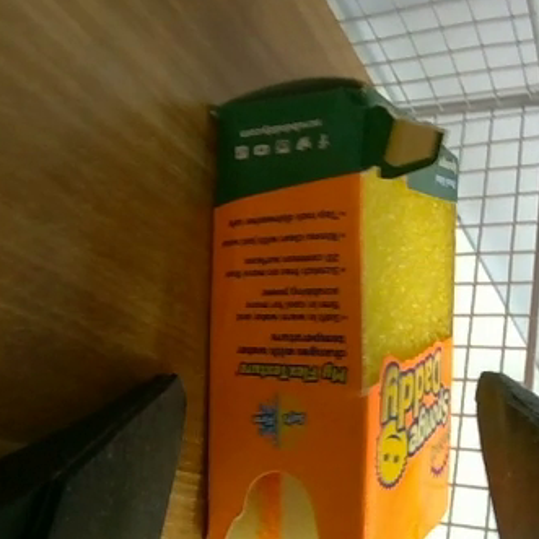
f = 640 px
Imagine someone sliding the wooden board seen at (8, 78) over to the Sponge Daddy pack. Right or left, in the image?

right

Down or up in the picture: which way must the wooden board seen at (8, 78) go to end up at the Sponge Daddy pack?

down

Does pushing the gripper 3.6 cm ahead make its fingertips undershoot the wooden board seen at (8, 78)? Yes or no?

no

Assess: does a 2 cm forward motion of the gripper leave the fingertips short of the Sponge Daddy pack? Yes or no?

yes

